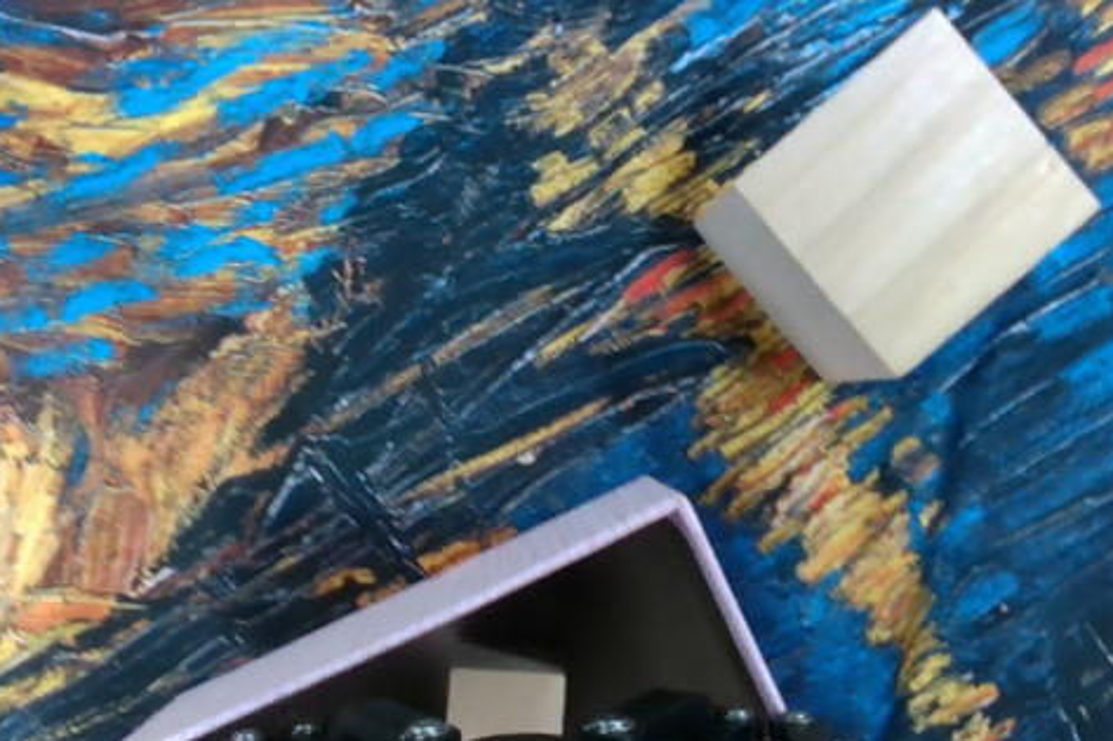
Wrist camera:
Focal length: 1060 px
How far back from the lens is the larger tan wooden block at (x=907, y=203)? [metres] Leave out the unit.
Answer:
0.242
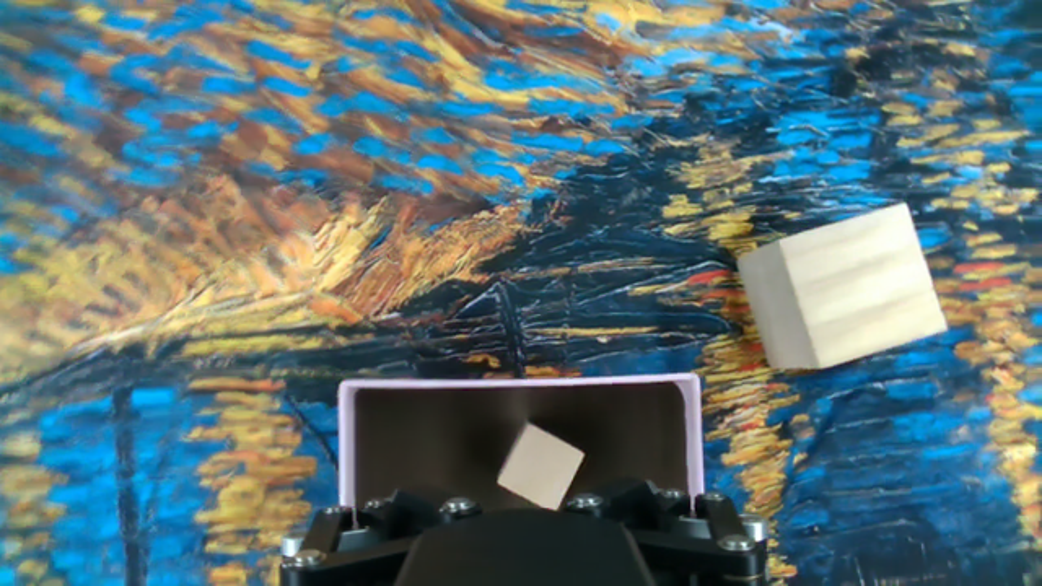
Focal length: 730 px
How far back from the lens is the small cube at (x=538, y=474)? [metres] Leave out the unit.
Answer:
0.336
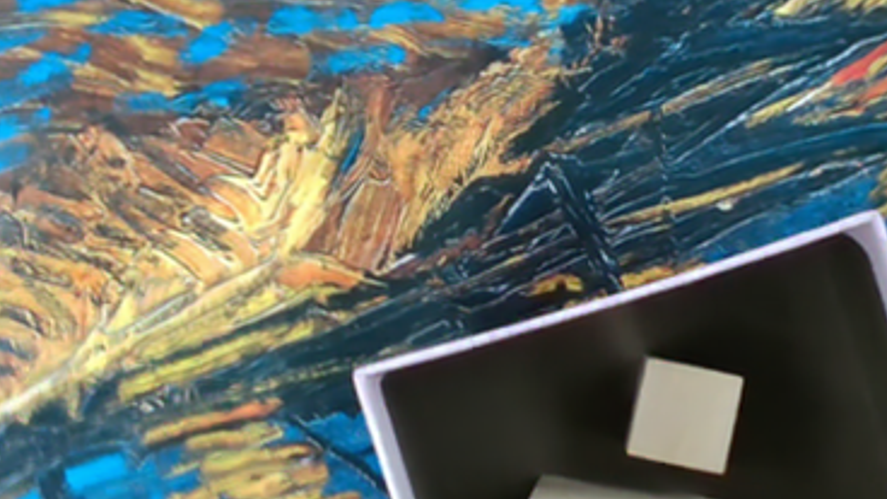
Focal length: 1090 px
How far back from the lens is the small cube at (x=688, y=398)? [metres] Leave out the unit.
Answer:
0.329
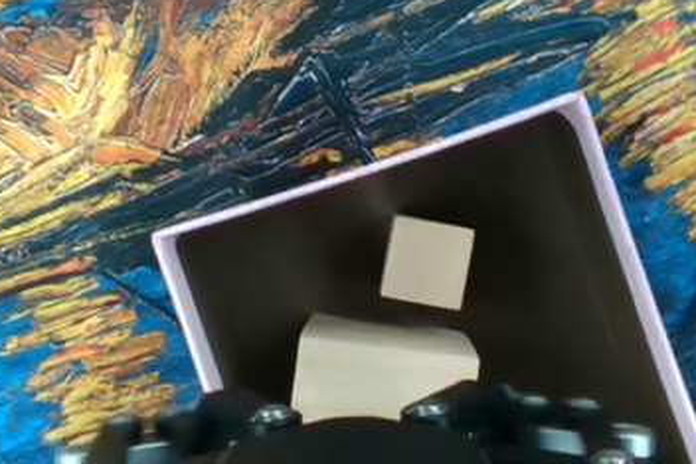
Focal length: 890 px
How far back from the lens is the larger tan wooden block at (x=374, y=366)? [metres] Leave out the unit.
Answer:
0.300
